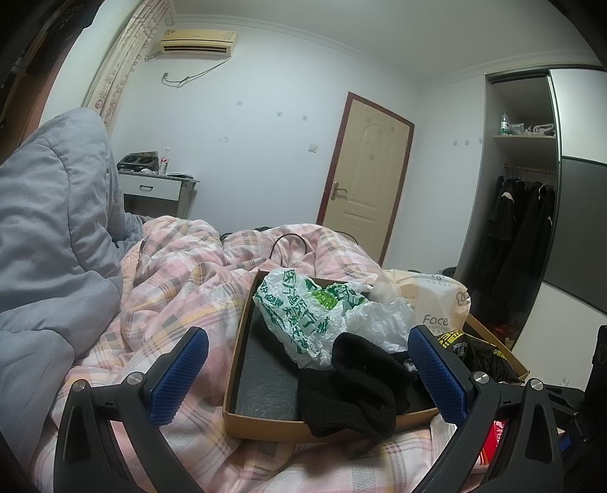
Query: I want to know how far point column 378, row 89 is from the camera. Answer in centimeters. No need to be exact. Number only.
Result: 234
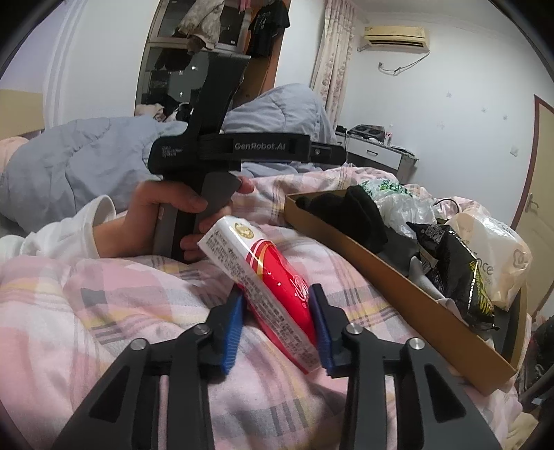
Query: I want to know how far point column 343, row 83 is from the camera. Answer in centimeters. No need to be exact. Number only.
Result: 189
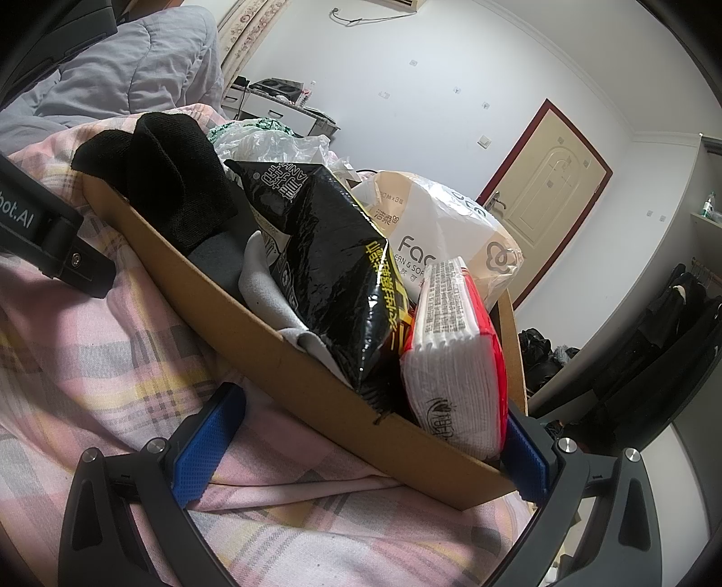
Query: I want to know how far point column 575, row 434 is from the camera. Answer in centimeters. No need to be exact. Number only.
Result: 102
